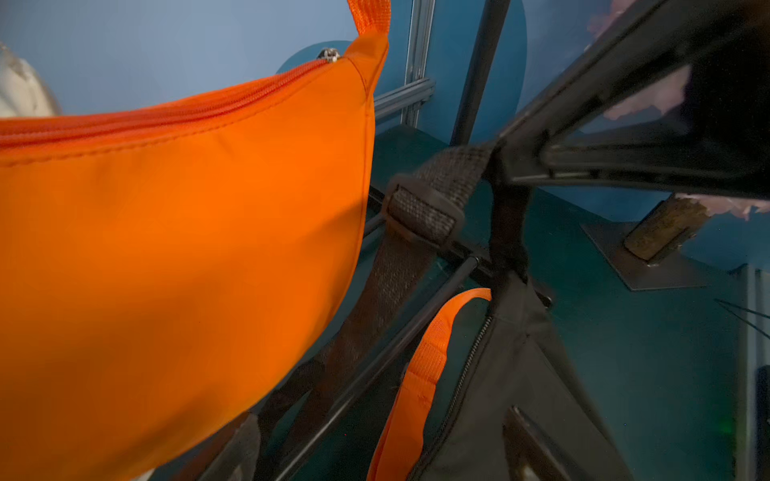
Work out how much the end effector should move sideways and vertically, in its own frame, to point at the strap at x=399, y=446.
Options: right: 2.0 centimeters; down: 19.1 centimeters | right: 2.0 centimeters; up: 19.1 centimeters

right: 2.0 centimeters; down: 19.1 centimeters

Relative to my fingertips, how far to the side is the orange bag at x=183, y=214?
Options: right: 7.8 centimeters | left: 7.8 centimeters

left: 7.8 centimeters

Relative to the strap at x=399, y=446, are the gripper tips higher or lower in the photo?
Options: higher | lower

higher

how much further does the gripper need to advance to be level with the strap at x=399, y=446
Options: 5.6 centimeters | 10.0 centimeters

10.0 centimeters

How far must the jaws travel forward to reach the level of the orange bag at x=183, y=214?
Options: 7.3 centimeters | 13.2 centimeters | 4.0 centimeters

4.0 centimeters

